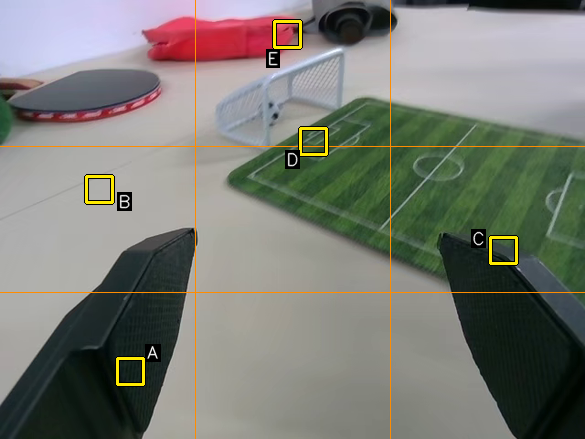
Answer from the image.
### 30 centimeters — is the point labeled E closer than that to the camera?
nope

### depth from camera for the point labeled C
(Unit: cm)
7.9

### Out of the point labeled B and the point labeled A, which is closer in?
point labeled A

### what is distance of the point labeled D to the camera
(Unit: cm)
28.6

